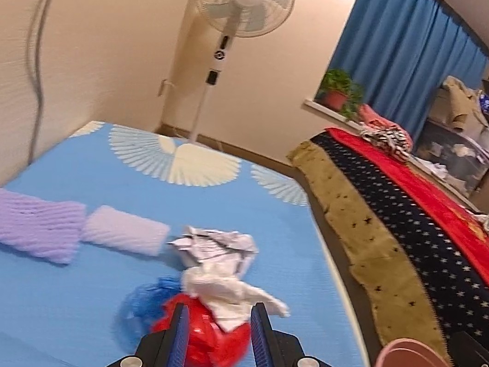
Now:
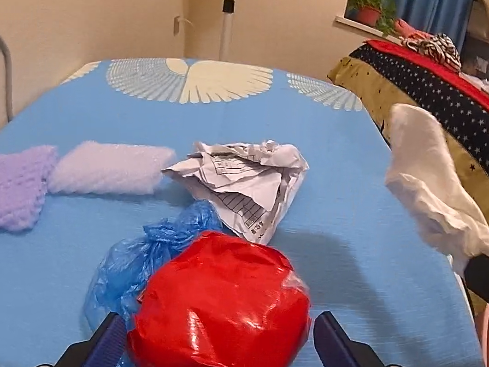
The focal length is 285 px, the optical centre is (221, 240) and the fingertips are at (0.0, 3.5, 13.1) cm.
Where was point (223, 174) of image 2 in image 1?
[205, 251]
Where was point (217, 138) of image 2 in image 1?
[197, 221]
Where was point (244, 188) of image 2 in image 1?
[216, 262]
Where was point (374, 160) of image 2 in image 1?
[306, 246]
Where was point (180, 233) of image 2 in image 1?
[181, 285]
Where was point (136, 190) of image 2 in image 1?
[146, 252]
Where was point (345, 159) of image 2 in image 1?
[285, 244]
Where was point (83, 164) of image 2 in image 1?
[106, 224]
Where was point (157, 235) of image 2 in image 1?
[166, 284]
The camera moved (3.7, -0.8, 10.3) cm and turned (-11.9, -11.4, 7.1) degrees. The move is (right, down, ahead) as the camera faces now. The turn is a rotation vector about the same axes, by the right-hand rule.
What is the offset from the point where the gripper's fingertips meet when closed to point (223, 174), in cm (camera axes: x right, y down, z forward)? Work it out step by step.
Same point in image 1: (205, 251)
Lens distortion: small
Without the rotation = (205, 251) rotated by (11.9, 11.4, -7.1) degrees = (260, 189)
Disparity in x = 260 − 223 = 37 px
Pixels from centre = 260 − 221 = 39 px
Depth = (focal length × move right − pixels from centre × move ahead) ÷ disparity = (285 × 3.7 − 39 × 10.3) ÷ 37 = (1054.5 − 401.7) ÷ 37 = 652.8 ÷ 37 = 17.6 cm
Right of the camera = (x − centre x) × depth ÷ focal length = (223 − 221) × 17.6 ÷ 285 = 0.1 cm
Down from the camera = (y − centre y) × depth ÷ focal length = (174 − 240) × 17.6 ÷ 285 = -4.1 cm
Offset = (right, down, depth) − fingertips = (0.1, -4.1, 17.6) − (0.0, 3.5, 13.1) = (0.1, -7.6, 4.5) cm
Would closing now pinch that exact spot? no
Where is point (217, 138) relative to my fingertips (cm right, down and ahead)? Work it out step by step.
Same point in image 1: (197, 221)
Lens distortion: small
Without the rotation = (197, 221) rotated by (11.9, 11.4, -7.1) degrees = (248, 159)
Disparity in x = 248 − 217 = 31 px
Pixels from centre = 248 − 221 = 27 px
Depth = (focal length × move right − pixels from centre × move ahead) ÷ disparity = (285 × 3.7 − 27 × 10.3) ÷ 31 = (1054.5 − 278.1) ÷ 31 = 776.4 ÷ 31 = 25.0 cm
Right of the camera ≈ -0.3 cm
Down from the camera ≈ -9.3 cm
Offset = (right, down, depth) − fingertips = (-0.3, -9.3, 25.0) − (0.0, 3.5, 13.1) = (-0.3, -12.8, 11.9) cm
Would closing now pinch that exact spot? no
